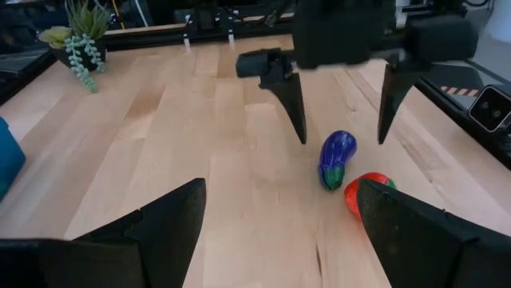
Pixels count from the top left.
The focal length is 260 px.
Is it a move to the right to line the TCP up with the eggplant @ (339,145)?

yes

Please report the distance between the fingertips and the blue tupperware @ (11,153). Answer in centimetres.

37.6

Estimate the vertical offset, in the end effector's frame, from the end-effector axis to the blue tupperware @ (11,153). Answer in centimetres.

6.0 down

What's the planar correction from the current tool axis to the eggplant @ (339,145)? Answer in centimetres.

7.8 right; 3.9 down

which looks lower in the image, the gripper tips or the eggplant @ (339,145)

the gripper tips

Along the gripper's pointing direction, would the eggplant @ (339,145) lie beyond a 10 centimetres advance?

yes

